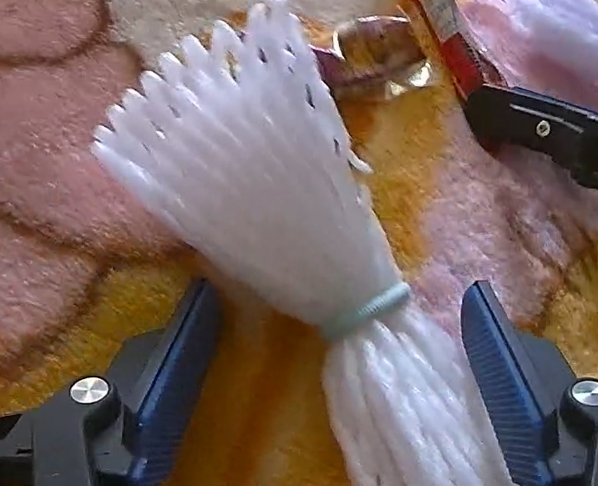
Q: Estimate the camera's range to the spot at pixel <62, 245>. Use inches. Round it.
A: Around 5 inches.
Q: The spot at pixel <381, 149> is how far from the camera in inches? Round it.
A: Around 7 inches.
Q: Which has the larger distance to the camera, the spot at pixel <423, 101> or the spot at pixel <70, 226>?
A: The spot at pixel <423, 101>.
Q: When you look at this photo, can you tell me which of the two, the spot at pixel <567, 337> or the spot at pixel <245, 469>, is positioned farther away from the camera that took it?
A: The spot at pixel <567, 337>.
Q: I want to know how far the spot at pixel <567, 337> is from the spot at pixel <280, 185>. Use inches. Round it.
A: Around 5 inches.
